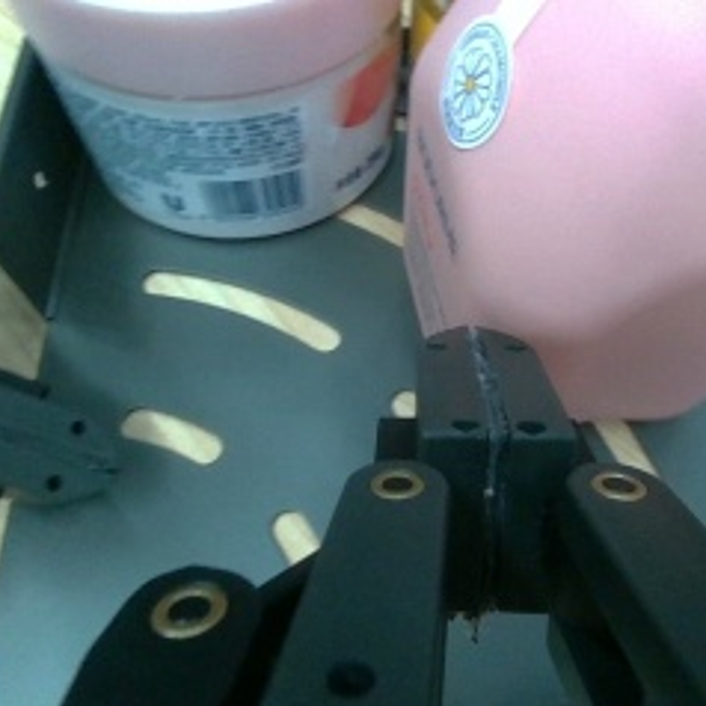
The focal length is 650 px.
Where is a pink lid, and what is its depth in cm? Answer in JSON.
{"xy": [158, 48], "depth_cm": 12.5}
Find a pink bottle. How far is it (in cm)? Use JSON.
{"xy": [645, 140], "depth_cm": 8.2}
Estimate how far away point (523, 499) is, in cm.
8.0
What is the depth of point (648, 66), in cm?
9.3
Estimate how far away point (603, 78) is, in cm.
8.0
